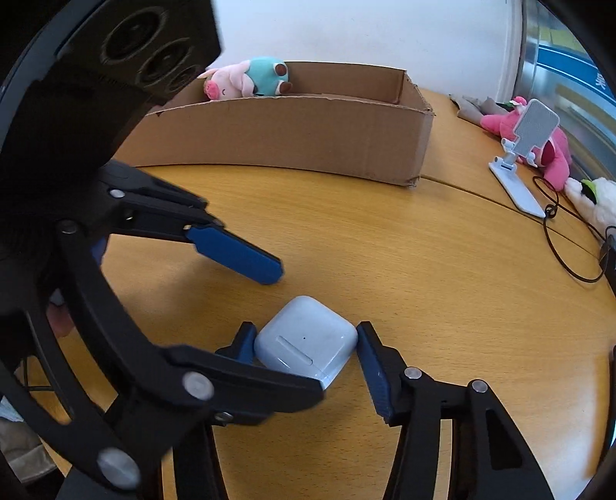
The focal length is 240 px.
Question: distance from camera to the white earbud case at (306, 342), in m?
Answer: about 0.106 m

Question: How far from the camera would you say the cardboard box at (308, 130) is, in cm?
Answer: about 17.6 cm

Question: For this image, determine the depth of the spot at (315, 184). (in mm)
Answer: about 206 mm

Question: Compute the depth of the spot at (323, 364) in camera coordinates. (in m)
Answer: about 0.099 m

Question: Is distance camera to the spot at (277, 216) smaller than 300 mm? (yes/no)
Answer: yes

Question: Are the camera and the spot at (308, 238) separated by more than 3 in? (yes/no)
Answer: yes

